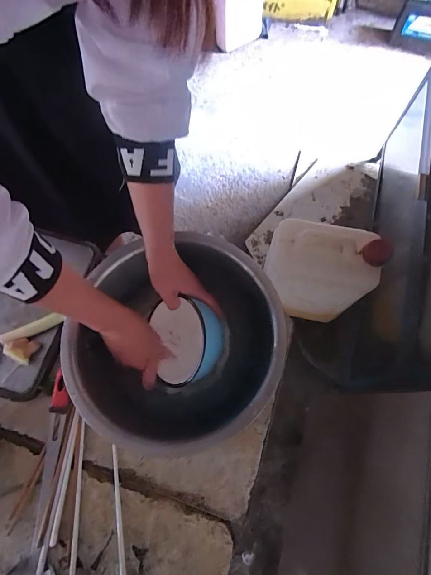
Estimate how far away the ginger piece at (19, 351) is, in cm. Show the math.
Edge pixels: (2, 347), (40, 347)
Real span ≈ 6.2 cm
Apparent span = 40 - 2 = 38 px
Focal length ≈ 310 px
Distance = focal length * real span / apparent span = 310 * 6.2 / 38 = 50.6 cm
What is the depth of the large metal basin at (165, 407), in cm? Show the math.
Edge pixels: (60, 340), (289, 340)
Real span ≈ 35.7 cm
Apparent span = 289 - 60 = 229 px
Distance = focal length * real span / apparent span = 310 * 35.7 / 229 = 48.3 cm
